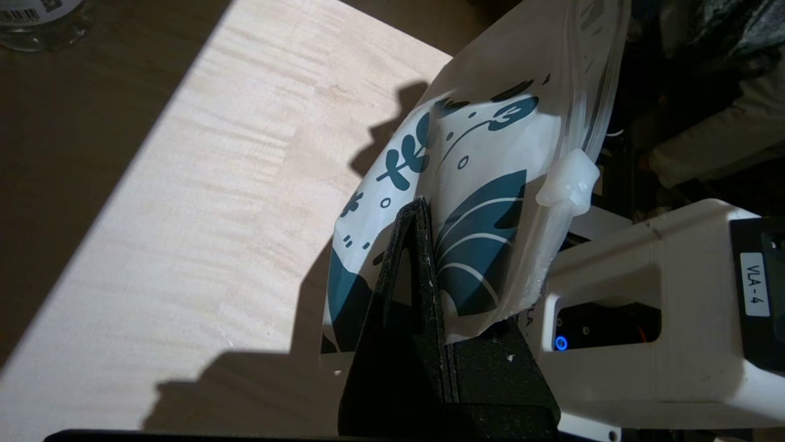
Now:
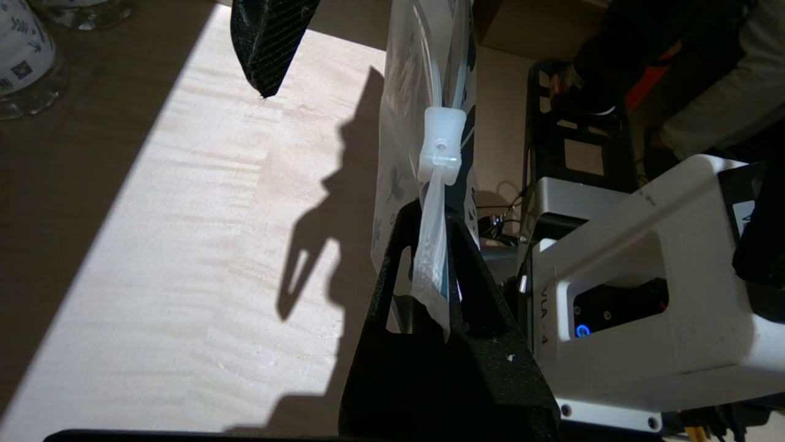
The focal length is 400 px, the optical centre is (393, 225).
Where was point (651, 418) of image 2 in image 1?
[612, 432]
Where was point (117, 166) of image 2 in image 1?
[139, 121]
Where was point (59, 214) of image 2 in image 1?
[74, 163]
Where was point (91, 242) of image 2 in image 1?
[107, 198]
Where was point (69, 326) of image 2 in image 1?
[78, 283]
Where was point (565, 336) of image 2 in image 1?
[547, 347]
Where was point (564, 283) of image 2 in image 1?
[554, 297]
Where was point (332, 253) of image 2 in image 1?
hidden
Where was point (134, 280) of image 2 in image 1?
[149, 244]
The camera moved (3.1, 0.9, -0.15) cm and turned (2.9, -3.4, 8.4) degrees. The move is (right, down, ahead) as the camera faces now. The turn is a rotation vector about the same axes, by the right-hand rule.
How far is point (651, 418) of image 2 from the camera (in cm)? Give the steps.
Same point in image 1: (612, 432)
Lens distortion: small
Without the rotation = (612, 432) rotated by (-2.9, 3.4, -8.4) degrees = (682, 428)
Shift in x = 682 − 651 = 31 px
Pixels from centre = 682 − 393 = 289 px
Depth = (focal length × move right − pixels from centre × move ahead) / shift = (400 × 3.1 − 289 × (-0.15)) / 31 = (1240 − (-43.35)) / 31 = 1283.35 / 31 = 41.4 cm
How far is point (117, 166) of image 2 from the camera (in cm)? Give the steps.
Same point in image 1: (139, 121)
Lens distortion: small
Without the rotation = (139, 121) rotated by (-2.9, 3.4, -8.4) degrees = (163, 180)
Shift in x = 163 − 117 = 46 px
Pixels from centre = 163 − 393 = -230 px
Depth = (focal length × move right − pixels from centre × move ahead) / shift = (400 × 3.1 − (-230) × (-0.15)) / 46 = (1240 − 34.5) / 46 = 1205.5 / 46 = 26.2 cm
